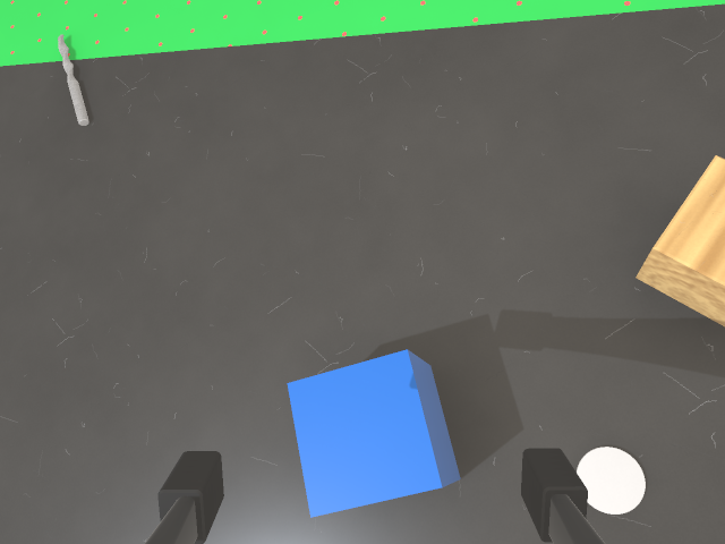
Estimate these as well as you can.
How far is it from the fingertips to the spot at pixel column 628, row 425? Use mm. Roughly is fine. 139 mm.
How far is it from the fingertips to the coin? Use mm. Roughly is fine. 132 mm.
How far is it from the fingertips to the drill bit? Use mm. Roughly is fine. 343 mm.
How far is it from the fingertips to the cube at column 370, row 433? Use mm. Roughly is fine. 69 mm.
